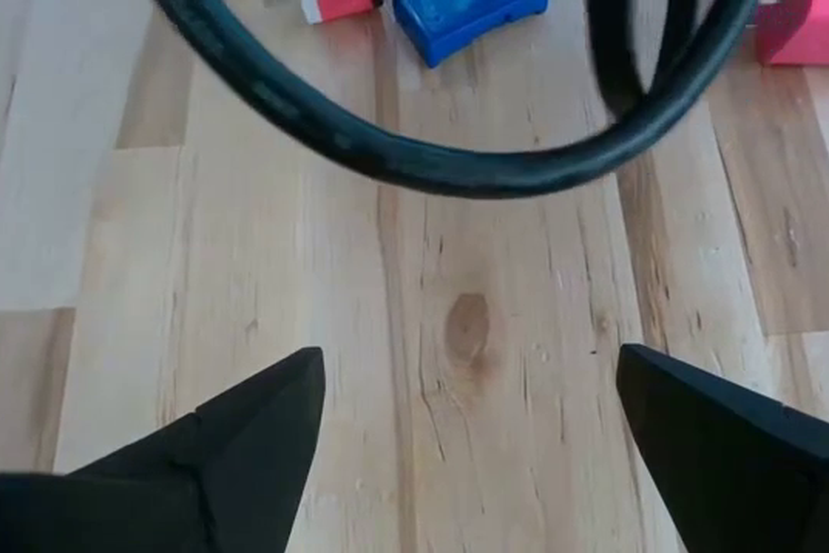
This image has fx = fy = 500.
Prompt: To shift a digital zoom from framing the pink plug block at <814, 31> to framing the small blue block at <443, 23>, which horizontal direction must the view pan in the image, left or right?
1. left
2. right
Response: 1.

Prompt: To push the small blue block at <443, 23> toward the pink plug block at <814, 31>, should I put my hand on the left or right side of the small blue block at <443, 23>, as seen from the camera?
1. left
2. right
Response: 1.

